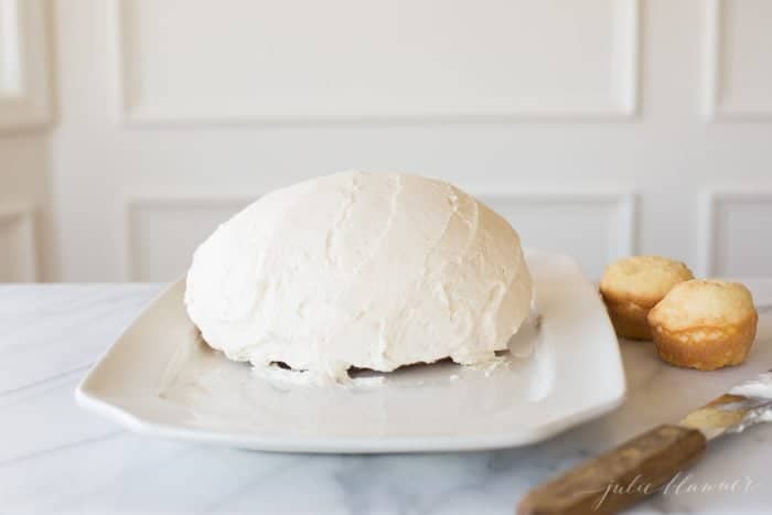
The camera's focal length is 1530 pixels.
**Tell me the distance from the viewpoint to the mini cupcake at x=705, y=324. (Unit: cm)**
Maybe 99 cm.

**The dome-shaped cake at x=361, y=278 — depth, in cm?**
Depth: 97 cm.

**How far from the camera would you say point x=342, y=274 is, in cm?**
Looks like 97 cm.

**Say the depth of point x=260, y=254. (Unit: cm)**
Point x=260, y=254 sits about 100 cm away.

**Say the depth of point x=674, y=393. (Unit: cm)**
Point x=674, y=393 sits about 96 cm away.

